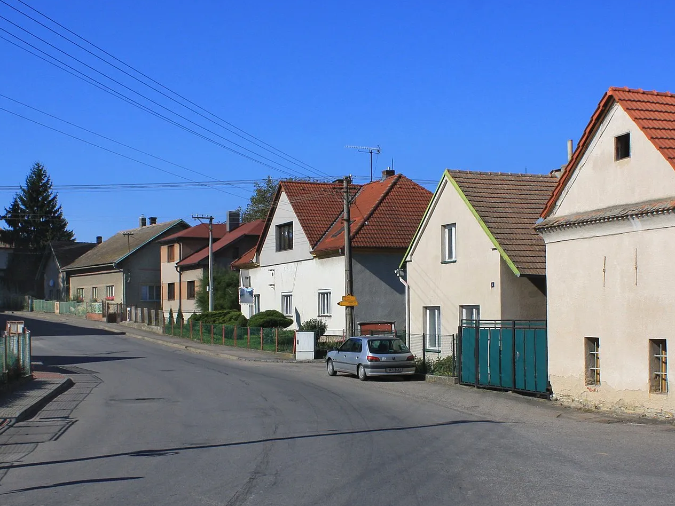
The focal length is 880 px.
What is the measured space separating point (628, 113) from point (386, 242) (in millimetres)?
21520

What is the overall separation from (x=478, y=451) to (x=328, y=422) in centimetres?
446

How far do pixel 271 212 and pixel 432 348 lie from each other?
769 inches

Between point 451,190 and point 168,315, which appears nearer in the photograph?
point 451,190

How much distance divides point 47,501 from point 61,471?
2261mm

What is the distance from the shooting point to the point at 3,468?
41.1 feet

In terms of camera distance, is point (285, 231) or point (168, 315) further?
point (168, 315)

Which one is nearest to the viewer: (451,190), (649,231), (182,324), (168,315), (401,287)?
(649,231)

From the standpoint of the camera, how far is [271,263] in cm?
4830

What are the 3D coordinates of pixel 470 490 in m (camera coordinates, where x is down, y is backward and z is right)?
(2.77, -10.20, 1.55)

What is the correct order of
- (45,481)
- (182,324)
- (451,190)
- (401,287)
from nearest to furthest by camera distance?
(45,481) → (451,190) → (401,287) → (182,324)

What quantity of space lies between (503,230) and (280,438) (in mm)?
13709

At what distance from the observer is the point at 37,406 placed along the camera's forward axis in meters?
20.7

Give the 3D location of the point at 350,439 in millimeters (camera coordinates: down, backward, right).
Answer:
(3119, -14697, 212)

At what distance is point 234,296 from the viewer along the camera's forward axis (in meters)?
54.7

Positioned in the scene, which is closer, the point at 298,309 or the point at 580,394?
the point at 580,394

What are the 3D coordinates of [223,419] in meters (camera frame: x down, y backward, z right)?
(3.40, -18.02, -2.32)

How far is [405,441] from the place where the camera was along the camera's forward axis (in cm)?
1450

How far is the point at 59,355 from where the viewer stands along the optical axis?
39979 millimetres

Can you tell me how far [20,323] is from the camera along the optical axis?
31.3 m

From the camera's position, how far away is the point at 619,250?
61.1 feet

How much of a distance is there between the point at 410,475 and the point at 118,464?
4.33 meters

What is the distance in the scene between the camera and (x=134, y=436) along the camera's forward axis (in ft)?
51.7
